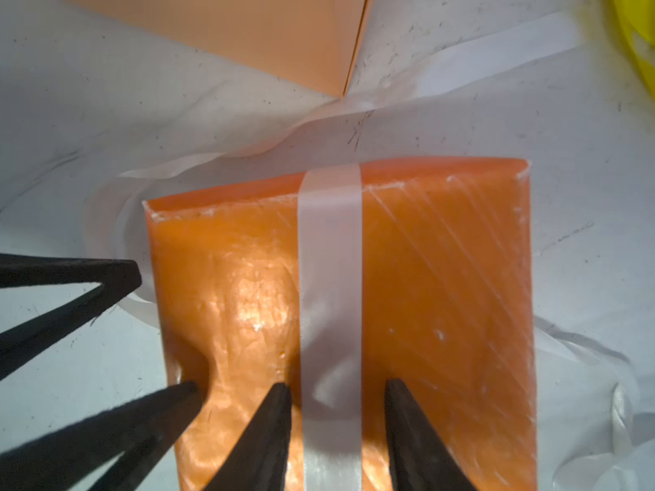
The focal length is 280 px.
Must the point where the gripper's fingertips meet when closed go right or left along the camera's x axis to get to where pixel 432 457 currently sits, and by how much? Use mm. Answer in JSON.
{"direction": "right", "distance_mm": 21}

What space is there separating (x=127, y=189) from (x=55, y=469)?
0.498 feet

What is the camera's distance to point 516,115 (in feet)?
0.52

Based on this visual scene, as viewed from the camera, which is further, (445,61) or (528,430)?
(445,61)

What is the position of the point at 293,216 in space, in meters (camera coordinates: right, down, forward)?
(-0.011, -0.009, 0.090)

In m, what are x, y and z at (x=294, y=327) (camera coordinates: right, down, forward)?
(-0.011, 0.026, 0.094)

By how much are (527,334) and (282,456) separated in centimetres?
8.6

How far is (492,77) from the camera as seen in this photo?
15.6 centimetres

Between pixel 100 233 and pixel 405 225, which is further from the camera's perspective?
pixel 100 233

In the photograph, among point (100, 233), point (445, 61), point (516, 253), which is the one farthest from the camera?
point (100, 233)

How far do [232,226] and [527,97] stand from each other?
17.8 cm

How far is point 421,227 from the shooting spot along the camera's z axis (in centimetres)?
8.7

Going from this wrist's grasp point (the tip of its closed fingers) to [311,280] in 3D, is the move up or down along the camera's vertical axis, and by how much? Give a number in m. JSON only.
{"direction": "up", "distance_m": 0.038}

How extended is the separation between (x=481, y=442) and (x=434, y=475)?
4.8cm

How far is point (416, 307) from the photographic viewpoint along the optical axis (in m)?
0.09

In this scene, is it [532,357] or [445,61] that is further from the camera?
[445,61]

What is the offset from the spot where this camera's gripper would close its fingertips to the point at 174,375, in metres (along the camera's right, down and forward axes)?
(-0.058, -0.005, 0.005)

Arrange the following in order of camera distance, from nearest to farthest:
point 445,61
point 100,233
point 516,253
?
point 516,253, point 445,61, point 100,233

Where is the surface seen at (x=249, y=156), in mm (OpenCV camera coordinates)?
(-48, -51, 170)

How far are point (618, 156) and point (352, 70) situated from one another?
0.16 m

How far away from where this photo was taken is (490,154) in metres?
0.16

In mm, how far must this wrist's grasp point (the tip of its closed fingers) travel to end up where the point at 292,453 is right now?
24

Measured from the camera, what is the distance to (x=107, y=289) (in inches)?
5.39

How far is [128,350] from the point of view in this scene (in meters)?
0.19

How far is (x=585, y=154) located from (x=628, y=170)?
27mm

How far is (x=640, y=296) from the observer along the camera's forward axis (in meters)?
0.16

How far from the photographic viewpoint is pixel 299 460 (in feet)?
0.32
